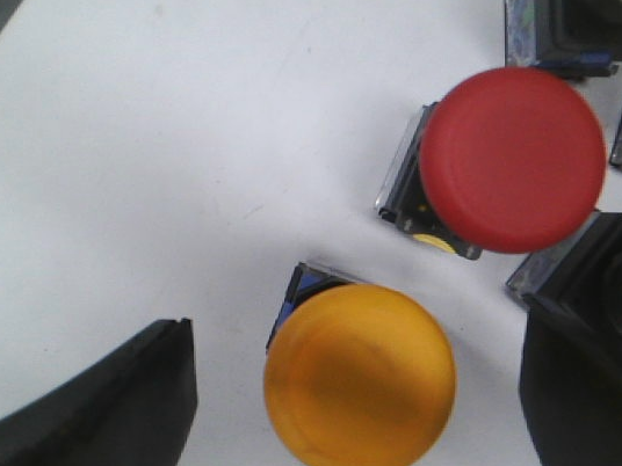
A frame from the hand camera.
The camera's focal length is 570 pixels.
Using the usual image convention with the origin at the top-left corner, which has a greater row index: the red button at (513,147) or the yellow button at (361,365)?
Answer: the yellow button
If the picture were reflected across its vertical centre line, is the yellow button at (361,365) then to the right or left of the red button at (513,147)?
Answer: right
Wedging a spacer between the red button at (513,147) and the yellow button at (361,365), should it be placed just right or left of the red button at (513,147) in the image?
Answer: left
